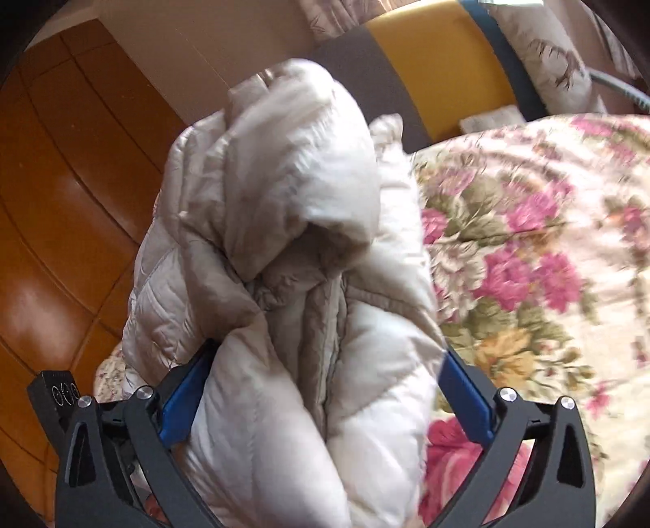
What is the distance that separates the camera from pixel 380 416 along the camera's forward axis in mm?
72

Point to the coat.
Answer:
(283, 264)

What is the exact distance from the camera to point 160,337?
0.11m

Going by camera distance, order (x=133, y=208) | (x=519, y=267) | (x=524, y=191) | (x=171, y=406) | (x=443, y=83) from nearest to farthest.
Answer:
(x=171, y=406), (x=519, y=267), (x=524, y=191), (x=443, y=83), (x=133, y=208)

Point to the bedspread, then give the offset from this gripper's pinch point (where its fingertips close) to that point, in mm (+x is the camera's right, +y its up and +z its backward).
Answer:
(528, 243), offset (151, 58, -12)

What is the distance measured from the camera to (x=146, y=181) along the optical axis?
998mm

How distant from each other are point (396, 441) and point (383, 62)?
3.326 ft

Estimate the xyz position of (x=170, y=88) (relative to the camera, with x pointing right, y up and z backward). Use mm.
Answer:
(-1019, 1200, -1056)

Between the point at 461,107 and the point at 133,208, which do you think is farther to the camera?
the point at 133,208

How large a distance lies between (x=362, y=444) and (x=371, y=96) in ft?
3.26

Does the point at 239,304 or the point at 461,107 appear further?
the point at 461,107

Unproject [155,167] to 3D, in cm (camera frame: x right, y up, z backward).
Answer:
(-93.5, 57.1, -105.0)

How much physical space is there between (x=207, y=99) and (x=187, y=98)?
0.17 metres

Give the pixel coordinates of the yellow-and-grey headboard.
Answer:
(439, 70)

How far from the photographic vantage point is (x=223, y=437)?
6.7cm

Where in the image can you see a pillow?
(544, 48)

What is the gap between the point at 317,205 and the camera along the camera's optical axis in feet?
0.25

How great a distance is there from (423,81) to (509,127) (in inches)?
24.85

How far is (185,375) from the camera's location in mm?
77

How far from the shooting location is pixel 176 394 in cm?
6.7

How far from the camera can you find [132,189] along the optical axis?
92.8 cm
